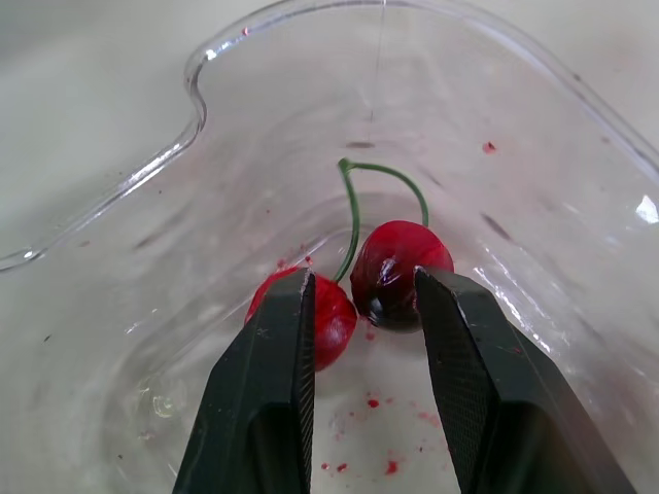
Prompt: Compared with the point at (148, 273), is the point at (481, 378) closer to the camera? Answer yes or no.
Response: Yes.

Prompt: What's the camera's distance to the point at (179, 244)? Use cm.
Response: Around 13.8 cm.

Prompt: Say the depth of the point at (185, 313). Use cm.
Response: Around 13.3 cm.

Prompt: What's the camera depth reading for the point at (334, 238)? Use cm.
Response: Around 13.3 cm.

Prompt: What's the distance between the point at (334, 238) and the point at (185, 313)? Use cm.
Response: Around 5.5 cm.

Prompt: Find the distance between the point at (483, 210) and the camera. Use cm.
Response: Around 12.9 cm.

